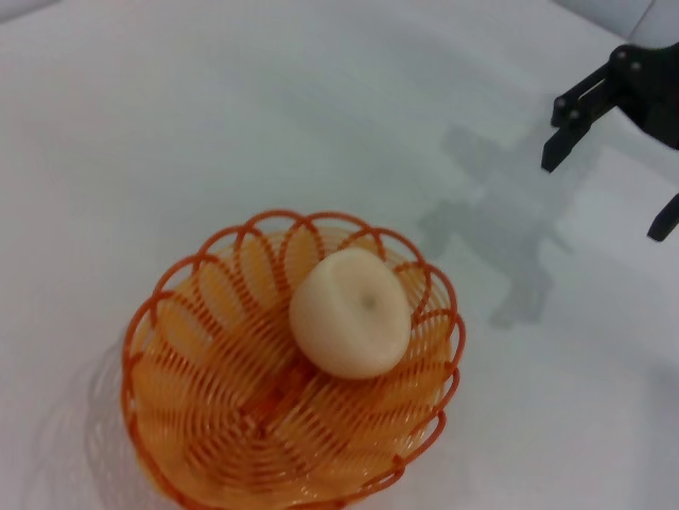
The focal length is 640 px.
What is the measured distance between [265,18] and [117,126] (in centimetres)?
21.1

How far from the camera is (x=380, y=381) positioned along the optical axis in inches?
12.64

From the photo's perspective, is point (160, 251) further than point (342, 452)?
Yes

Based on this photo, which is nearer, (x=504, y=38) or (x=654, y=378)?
(x=654, y=378)

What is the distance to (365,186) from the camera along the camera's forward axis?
0.447 meters

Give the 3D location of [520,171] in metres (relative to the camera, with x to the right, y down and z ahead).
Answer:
(0.150, -0.069, 0.517)

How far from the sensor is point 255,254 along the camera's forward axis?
330 millimetres

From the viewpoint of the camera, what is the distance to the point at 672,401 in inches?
15.52

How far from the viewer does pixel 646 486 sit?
34.6 centimetres

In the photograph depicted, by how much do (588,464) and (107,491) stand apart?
9.45 inches

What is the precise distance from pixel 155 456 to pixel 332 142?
280mm

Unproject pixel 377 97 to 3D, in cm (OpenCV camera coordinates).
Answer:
(3.7, -13.2, 53.0)

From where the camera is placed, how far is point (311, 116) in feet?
1.591

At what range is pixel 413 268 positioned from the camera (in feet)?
1.172

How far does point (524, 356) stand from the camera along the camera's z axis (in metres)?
0.383

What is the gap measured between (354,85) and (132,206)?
9.26 inches

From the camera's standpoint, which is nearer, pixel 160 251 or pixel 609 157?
pixel 160 251

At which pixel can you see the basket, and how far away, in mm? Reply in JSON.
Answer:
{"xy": [213, 426], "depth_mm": 284}
